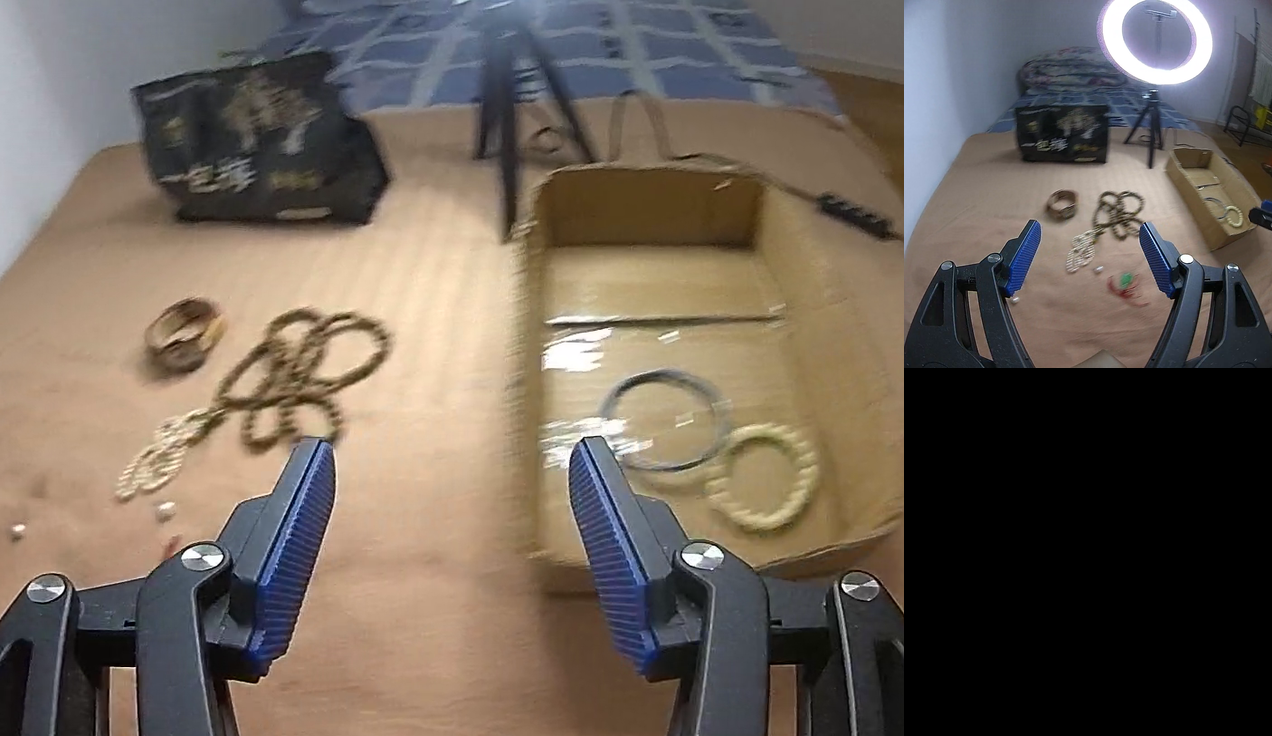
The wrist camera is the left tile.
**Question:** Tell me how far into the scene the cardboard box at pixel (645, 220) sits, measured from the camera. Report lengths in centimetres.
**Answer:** 36.0 cm

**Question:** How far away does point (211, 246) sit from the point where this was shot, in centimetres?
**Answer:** 46.5 cm

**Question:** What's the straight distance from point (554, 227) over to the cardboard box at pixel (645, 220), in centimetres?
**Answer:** 6.5 cm

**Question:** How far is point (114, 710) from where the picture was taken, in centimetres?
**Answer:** 21.8 cm

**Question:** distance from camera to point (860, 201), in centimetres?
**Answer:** 38.5 cm

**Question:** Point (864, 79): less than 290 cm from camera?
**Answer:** Yep

